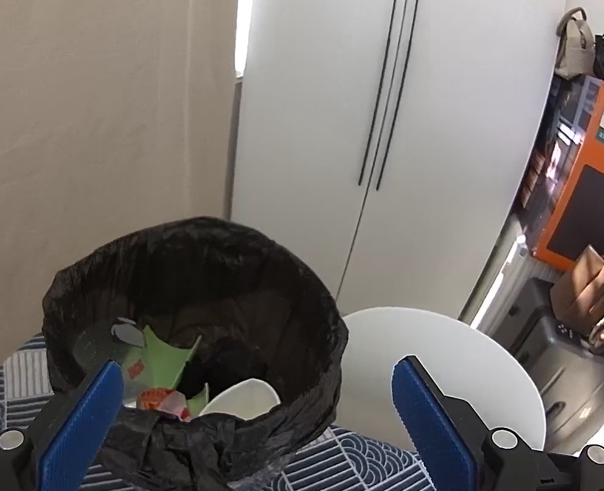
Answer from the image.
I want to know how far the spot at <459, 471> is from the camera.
0.069 meters.
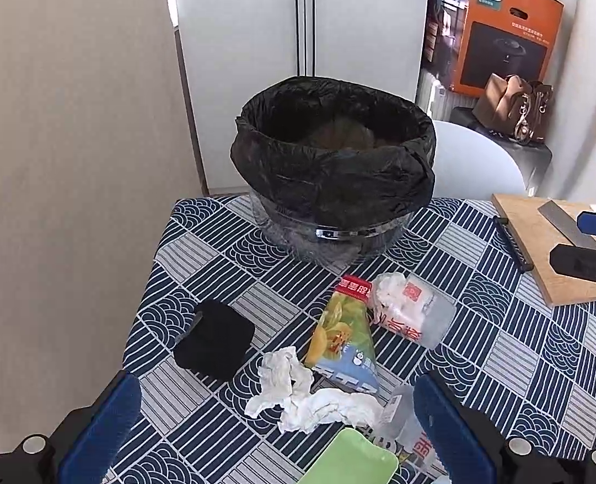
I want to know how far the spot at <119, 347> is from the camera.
0.673 meters.
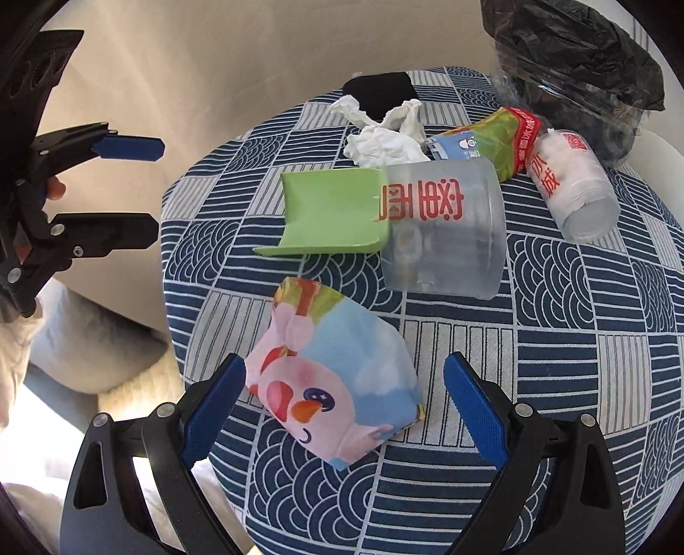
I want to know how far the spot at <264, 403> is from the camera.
0.131 meters.
